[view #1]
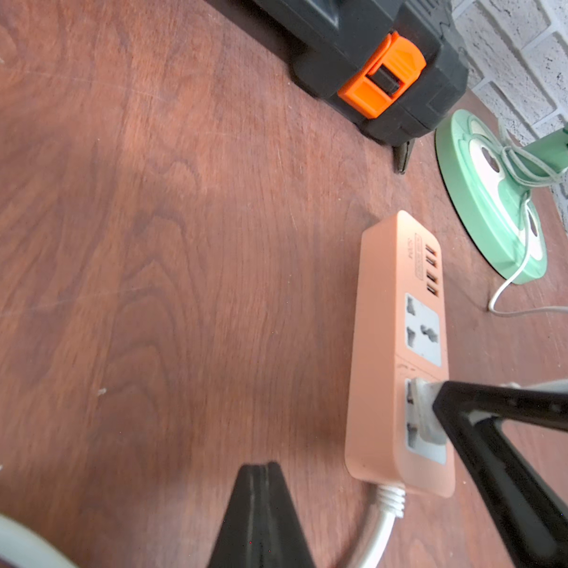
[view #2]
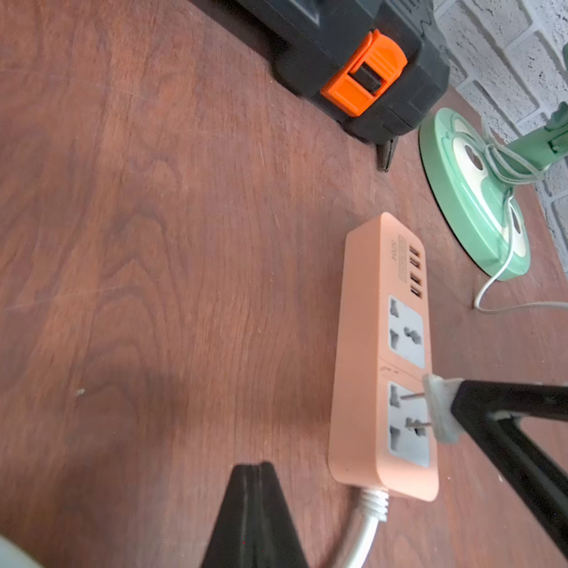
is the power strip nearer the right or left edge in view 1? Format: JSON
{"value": "right"}
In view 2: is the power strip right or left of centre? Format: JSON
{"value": "right"}
